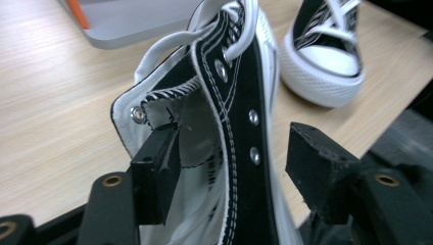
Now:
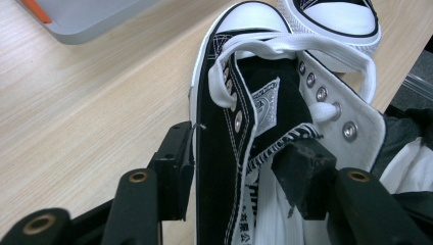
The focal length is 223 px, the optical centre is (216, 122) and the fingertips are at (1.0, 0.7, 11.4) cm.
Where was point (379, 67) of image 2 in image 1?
[364, 113]
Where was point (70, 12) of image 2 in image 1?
[107, 24]
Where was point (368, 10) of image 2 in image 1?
[353, 57]
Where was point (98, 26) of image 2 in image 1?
[127, 38]
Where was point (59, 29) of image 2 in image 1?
[94, 34]
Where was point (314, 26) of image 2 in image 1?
[305, 62]
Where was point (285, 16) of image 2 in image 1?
[281, 52]
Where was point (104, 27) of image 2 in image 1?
[132, 39]
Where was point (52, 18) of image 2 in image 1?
[91, 26]
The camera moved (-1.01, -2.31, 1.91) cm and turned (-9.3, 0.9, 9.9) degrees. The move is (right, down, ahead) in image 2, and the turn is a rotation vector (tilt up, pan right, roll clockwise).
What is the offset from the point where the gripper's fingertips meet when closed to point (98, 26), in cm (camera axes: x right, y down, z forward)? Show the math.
Same point in image 1: (127, 38)
Lens distortion: small
With the camera's turn undone = (127, 38) rotated by (9.3, -0.9, -9.9) degrees = (99, 12)
Disparity in y = 12 − 26 = -14 px
Pixels from centre = 12 − 122 = -110 px
Depth = (focal length × move down − pixels from centre × move ahead) / disparity = (223 × (-2.31) − (-110) × 1.91) / (-14) = (-515.13 − (-210.1)) / (-14) = -305.03 / (-14) = 21.8 cm
Right of the camera ≈ -11.7 cm
Down from the camera ≈ -9.6 cm
Offset = (right, down, depth) − fingertips = (-11.7, -9.6, 21.8) − (1.0, 0.7, 11.4) = (-12.7, -10.3, 10.4) cm
Between the fingers? no
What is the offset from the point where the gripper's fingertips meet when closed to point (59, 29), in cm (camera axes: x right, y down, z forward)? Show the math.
Same point in image 1: (94, 34)
Lens distortion: small, but there's too little parallax to triangulate reliably
Depth by eye ≈ 20.9 cm
Right of the camera ≈ -14.9 cm
Down from the camera ≈ -8.9 cm
Offset = (right, down, depth) − fingertips = (-14.9, -8.9, 20.9) − (1.0, 0.7, 11.4) = (-15.9, -9.6, 9.5) cm
Between the fingers? no
